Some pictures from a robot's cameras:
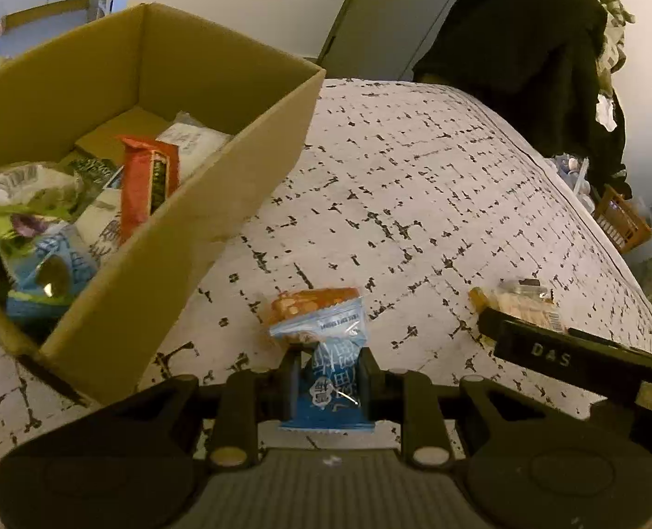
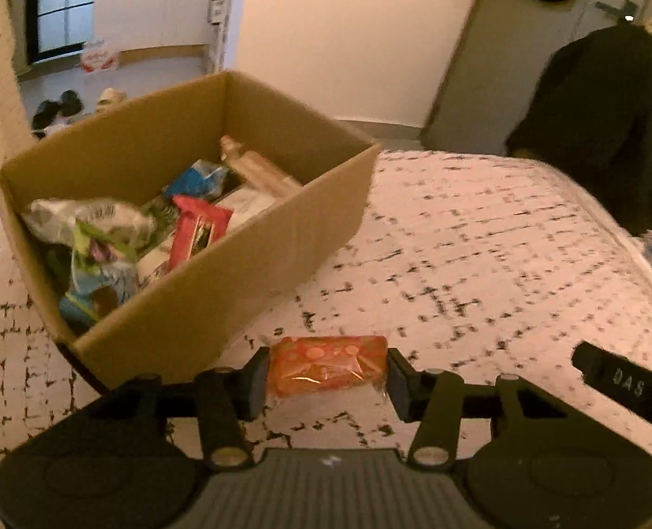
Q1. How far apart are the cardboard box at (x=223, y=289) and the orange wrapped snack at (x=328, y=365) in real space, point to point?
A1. 2 inches

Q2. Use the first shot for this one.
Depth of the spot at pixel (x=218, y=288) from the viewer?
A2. 7 inches

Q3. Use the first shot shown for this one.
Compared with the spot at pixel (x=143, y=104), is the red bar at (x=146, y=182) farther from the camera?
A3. nope

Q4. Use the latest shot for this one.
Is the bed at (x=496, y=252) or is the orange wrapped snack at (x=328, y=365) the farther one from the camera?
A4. the bed

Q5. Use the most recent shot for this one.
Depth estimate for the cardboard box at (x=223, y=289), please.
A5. 6 inches

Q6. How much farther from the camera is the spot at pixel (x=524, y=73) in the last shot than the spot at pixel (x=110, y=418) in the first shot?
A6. 36 inches

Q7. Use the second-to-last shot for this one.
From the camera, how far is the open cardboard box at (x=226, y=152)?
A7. 5 inches

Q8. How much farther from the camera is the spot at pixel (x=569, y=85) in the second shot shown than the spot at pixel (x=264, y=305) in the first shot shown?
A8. 11 inches

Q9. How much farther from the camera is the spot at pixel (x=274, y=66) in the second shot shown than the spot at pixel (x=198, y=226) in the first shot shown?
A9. 38 inches

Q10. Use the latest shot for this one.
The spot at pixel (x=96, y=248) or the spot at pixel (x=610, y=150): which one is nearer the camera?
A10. the spot at pixel (x=96, y=248)

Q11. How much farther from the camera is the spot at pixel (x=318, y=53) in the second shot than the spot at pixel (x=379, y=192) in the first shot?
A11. 32 inches

